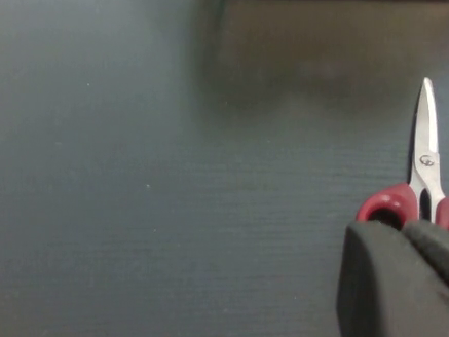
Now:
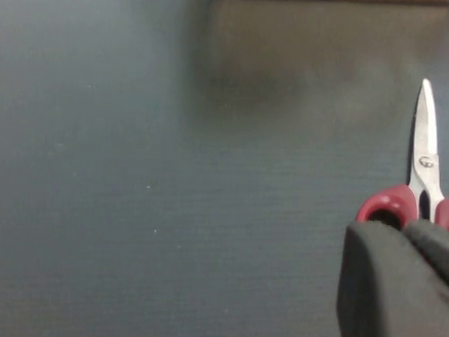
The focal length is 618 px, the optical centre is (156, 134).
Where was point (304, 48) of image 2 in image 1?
[317, 46]
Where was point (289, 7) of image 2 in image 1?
[301, 5]
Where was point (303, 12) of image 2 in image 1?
[315, 10]
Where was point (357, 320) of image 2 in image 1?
on the gripper
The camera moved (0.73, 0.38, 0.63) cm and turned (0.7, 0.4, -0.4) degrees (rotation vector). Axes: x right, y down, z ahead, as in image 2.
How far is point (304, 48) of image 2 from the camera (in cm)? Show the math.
Same point in image 1: (317, 46)
Lens distortion: small
Corrected for the turn = (317, 46) rotated by (-0.7, -0.4, 0.4) degrees = (313, 55)
Shift in x = 313 − 304 = 9 px, too small to triangulate
Depth by eye ≈ 43.6 cm
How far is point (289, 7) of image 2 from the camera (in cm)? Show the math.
Same point in image 1: (301, 5)
Lens distortion: small
Corrected for the turn = (301, 5) rotated by (-0.7, -0.4, 0.4) degrees = (297, 14)
Shift in x = 297 − 289 = 8 px, too small to triangulate
Depth by eye ≈ 48.1 cm
